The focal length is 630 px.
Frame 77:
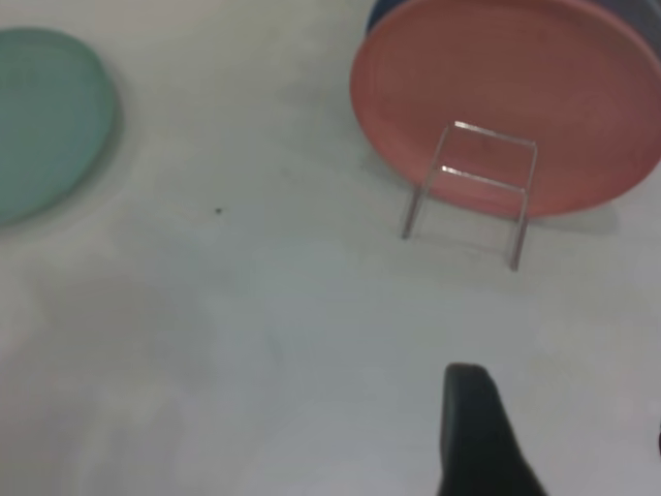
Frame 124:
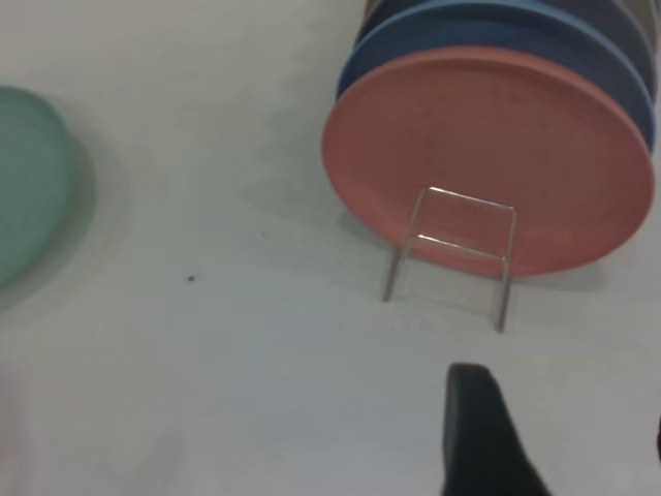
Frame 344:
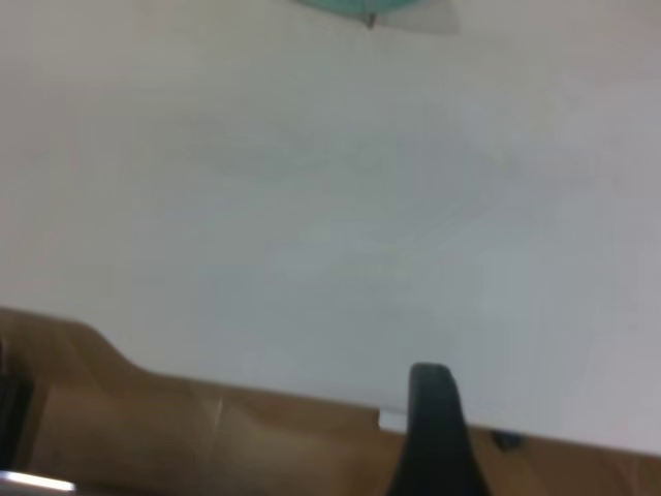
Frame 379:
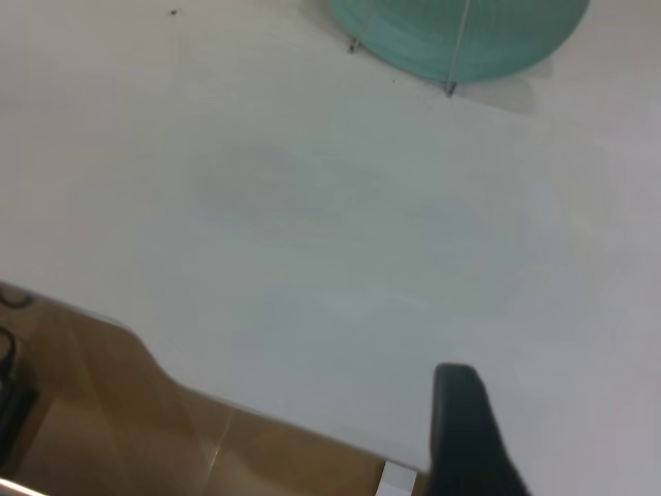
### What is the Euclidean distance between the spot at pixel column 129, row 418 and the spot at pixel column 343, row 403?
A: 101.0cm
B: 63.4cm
A

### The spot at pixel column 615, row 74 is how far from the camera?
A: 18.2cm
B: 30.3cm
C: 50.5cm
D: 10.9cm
C

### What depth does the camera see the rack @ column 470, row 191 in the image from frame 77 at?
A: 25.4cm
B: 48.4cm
B

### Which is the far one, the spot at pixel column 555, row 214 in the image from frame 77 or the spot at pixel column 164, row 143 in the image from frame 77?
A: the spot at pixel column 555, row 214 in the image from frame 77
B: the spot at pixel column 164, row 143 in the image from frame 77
B

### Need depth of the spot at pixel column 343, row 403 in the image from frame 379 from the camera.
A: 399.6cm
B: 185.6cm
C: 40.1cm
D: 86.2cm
C

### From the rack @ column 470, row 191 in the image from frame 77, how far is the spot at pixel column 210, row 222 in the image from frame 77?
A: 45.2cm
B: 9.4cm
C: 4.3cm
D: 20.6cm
D

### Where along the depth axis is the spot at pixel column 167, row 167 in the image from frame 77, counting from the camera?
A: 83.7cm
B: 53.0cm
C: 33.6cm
B

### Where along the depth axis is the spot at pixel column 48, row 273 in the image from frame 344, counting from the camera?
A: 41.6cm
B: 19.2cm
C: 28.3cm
A

